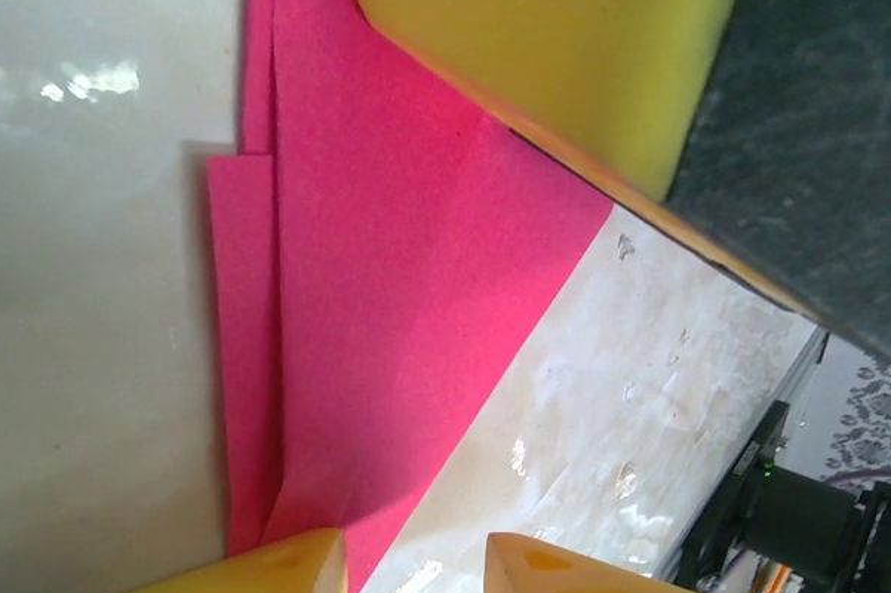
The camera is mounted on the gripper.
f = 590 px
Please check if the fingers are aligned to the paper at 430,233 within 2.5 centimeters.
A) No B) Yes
A
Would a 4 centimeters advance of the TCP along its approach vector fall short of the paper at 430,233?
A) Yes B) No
B
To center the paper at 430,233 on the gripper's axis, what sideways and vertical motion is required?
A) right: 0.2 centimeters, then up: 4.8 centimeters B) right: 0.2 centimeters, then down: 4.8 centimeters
A
